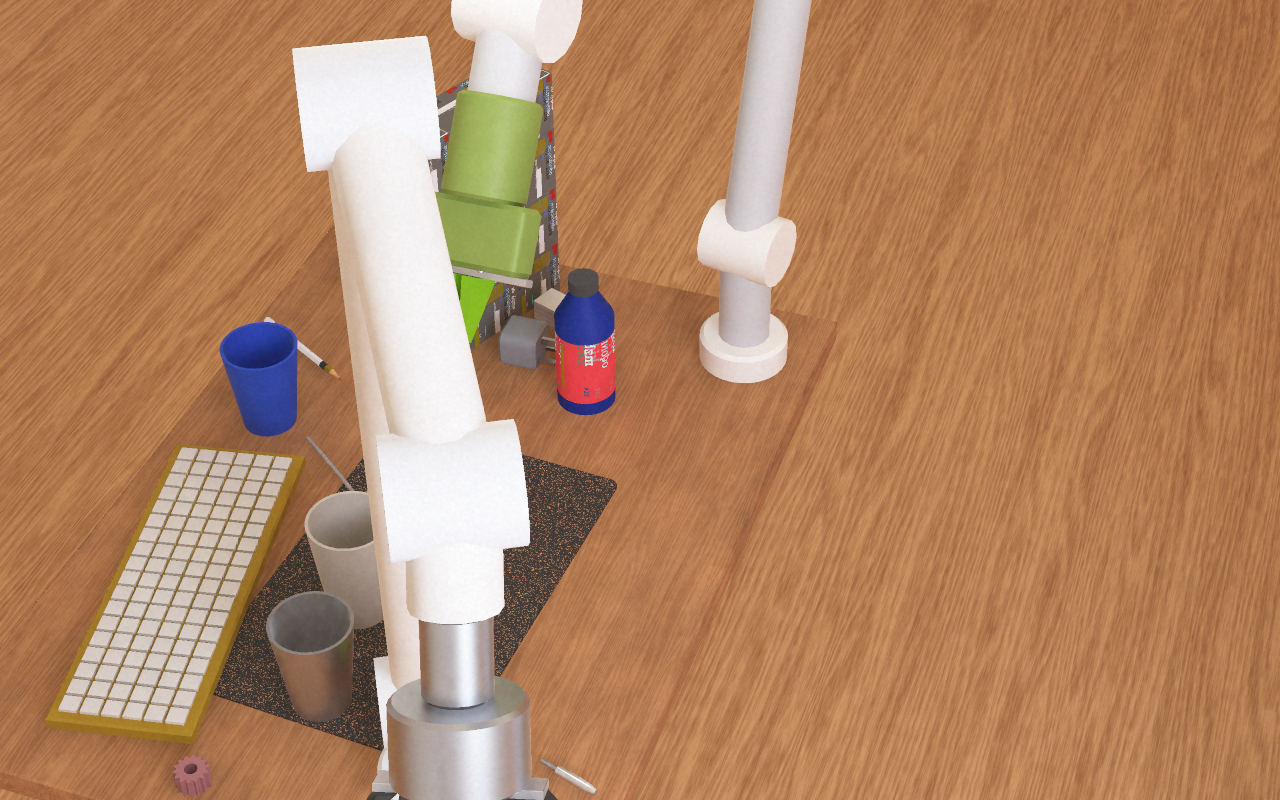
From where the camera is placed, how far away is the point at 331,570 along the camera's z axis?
1.811 metres

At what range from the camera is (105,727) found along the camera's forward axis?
1769 mm

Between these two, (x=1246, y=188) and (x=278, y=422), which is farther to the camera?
(x=1246, y=188)

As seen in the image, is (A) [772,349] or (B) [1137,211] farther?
(B) [1137,211]

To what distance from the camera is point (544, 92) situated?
2075 mm

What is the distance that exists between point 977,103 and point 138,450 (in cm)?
168.7

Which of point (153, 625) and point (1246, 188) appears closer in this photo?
point (153, 625)

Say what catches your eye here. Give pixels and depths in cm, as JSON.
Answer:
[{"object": "keyboard", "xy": [178, 596], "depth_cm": 187.9}, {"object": "cup", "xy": [346, 553], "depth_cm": 178.9}]

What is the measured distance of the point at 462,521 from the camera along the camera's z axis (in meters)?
1.151

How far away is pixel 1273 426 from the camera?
317.6 cm

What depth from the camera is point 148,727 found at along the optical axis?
5.792ft

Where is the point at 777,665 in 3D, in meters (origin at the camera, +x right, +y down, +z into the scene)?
(0.186, 0.359, 2.810)

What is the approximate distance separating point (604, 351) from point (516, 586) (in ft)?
0.892

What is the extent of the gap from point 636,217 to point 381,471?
2.486 metres

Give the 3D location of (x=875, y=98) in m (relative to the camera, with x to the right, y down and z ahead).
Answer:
(0.440, -0.564, 3.888)

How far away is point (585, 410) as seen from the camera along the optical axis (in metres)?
2.087

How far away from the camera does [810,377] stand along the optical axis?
2135 mm

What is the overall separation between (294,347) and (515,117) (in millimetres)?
547
